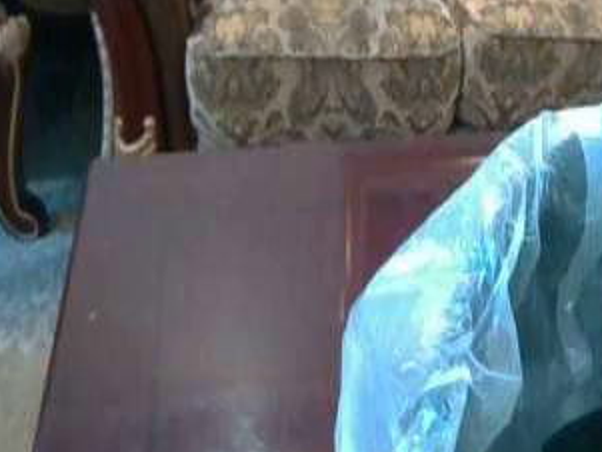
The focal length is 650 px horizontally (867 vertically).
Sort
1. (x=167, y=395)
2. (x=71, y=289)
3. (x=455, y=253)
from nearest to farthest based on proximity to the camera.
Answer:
(x=455, y=253)
(x=167, y=395)
(x=71, y=289)

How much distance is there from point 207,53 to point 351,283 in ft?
2.039

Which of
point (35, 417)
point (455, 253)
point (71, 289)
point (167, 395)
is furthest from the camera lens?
point (35, 417)

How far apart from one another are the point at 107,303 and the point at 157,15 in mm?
618

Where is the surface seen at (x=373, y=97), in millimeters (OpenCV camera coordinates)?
(139, -186, 1242)

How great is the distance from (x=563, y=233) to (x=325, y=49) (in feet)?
3.335

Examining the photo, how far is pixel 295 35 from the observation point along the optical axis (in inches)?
47.84

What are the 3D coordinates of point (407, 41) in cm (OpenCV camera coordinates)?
(20.1, -26.3, 122.0)

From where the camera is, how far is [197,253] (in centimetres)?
74.9

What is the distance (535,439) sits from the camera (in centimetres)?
25.3

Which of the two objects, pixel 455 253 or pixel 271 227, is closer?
pixel 455 253

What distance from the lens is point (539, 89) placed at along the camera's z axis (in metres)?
1.250

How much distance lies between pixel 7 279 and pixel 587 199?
1433 millimetres

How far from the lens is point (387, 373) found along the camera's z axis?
210mm

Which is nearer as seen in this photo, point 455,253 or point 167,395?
point 455,253

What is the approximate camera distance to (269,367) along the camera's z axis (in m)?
0.636

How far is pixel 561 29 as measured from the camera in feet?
3.988

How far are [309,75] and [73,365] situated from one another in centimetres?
69.4

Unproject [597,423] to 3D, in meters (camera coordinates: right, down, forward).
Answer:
(0.130, 0.065, 0.271)

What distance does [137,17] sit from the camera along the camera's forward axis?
1201 millimetres

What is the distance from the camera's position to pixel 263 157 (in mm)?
869

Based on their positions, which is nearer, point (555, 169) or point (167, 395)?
point (555, 169)

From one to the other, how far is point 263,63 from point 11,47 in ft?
1.455
